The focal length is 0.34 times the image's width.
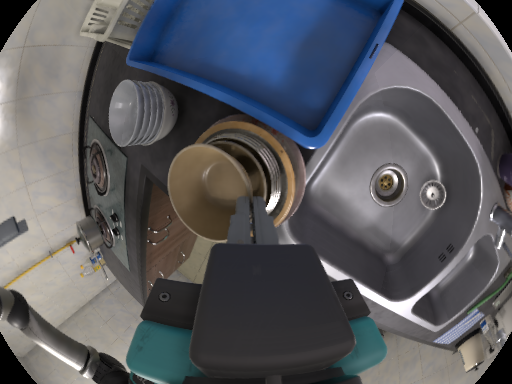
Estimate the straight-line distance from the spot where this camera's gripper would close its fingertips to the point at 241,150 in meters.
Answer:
0.08

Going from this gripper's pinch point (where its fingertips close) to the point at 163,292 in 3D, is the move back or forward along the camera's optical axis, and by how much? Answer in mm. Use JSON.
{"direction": "back", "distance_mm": 119}

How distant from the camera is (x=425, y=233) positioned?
321mm

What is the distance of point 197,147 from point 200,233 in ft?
0.33

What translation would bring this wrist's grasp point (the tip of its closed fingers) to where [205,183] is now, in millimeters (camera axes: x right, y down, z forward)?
(-62, -23, 59)

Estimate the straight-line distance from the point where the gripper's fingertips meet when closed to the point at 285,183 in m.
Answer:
0.10

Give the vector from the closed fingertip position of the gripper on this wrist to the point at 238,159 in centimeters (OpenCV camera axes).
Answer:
(-2.0, -5.8, 7.9)

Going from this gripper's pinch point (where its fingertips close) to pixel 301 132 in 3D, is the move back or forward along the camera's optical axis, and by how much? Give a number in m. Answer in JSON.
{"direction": "forward", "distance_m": 0.029}

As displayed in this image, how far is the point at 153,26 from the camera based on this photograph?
0.741 feet

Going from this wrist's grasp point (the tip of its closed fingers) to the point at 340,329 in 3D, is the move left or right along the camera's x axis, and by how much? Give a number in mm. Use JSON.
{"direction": "right", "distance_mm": 21}

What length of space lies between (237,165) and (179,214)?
0.11 metres

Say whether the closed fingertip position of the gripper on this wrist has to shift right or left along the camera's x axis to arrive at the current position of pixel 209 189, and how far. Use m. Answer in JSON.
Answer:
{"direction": "left", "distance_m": 0.057}

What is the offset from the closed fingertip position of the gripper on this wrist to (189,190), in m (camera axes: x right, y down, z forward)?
(-0.080, -0.014, 0.046)

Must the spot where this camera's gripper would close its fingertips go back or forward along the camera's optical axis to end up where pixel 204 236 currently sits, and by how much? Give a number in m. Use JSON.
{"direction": "forward", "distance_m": 0.029}

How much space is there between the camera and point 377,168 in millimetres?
358

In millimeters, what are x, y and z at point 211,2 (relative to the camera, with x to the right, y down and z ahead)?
(-93, -397, 204)

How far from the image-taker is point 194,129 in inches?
12.43

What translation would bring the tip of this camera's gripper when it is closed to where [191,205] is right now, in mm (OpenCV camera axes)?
(-77, 6, 47)

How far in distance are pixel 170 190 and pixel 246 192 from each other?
0.305ft

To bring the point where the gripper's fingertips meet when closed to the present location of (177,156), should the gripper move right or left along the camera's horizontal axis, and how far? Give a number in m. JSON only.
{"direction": "left", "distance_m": 0.078}
